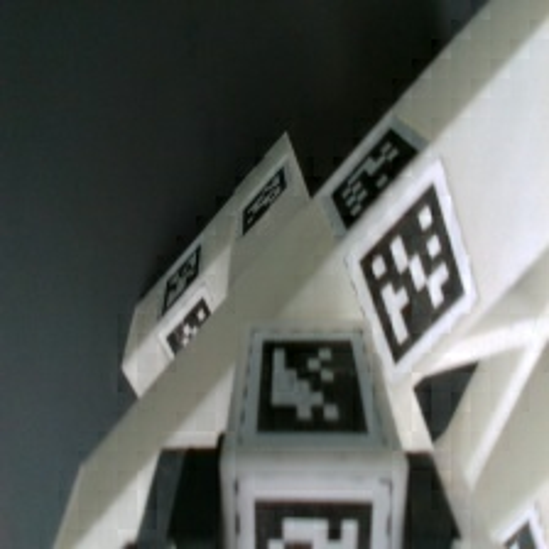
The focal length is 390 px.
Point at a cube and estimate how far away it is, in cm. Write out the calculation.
Pixel: (312, 457)
Endpoints: (226, 437), (393, 437)
Apparent size = 393 - 226 = 167 px
Physical size ≈ 2.8 cm
Distance from the camera = focal length · physical size / apparent size = 390 · 2.8 / 167 = 6.5 cm
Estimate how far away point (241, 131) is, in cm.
18.4
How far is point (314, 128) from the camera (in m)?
0.187
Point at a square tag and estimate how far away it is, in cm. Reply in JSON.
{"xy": [261, 204], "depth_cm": 15.3}
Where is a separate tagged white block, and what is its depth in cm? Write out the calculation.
Pixel: (410, 273)
Endpoints: (356, 286), (467, 256)
Apparent size = √((467 - 356)² + (286 - 256)²) = 115 px
Physical size ≈ 2.7 cm
Distance from the camera = focal length · physical size / apparent size = 390 · 2.7 / 115 = 9.2 cm
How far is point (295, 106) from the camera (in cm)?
18.4
